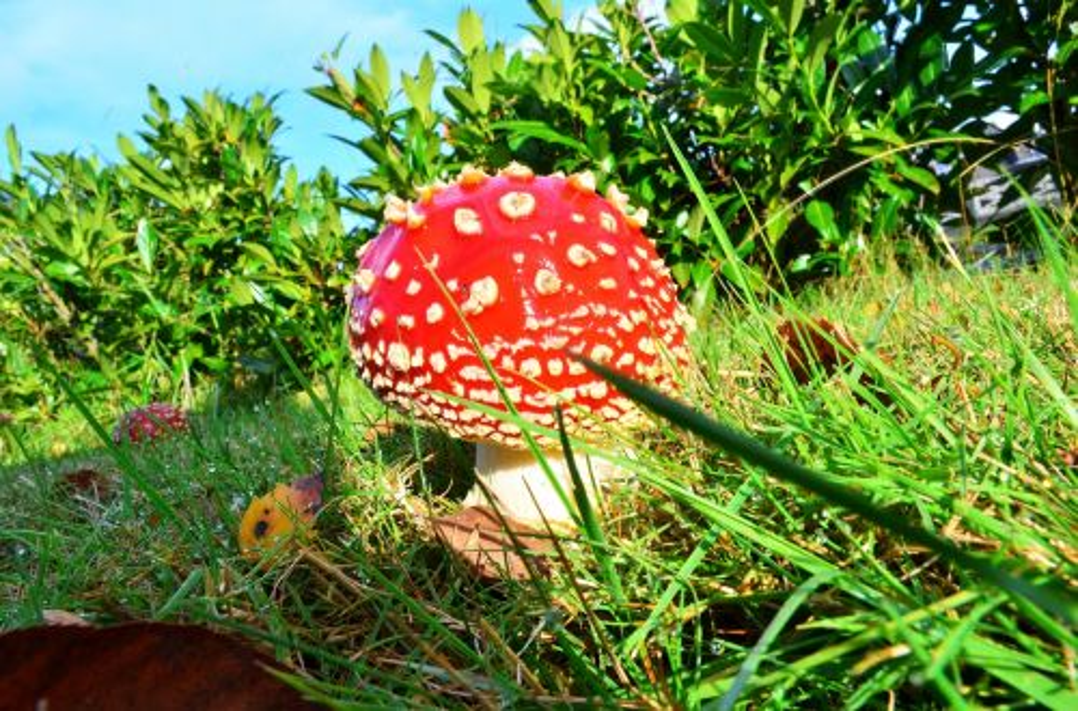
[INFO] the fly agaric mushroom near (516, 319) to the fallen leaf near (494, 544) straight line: 7 centimeters
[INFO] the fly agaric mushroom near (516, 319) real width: 10 centimeters
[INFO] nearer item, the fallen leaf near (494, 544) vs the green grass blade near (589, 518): the green grass blade
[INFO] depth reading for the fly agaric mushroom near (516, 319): 37 centimeters
